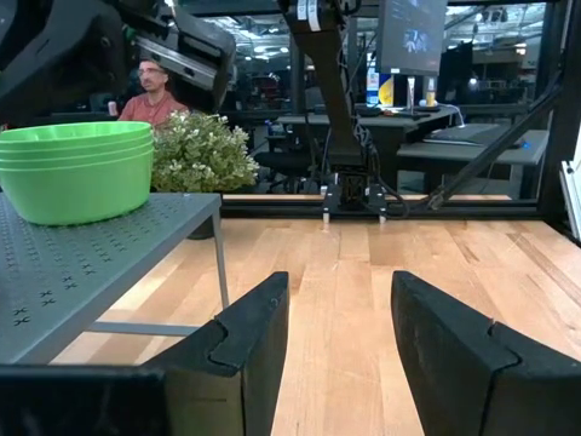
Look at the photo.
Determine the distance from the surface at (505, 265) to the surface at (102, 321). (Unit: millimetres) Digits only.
530
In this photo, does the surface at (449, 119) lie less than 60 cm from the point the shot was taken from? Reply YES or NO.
NO.
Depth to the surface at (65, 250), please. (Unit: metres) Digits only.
0.259
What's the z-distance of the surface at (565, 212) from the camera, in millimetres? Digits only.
675
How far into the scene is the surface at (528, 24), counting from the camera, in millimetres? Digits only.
2738
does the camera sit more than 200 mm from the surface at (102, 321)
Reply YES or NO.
YES.
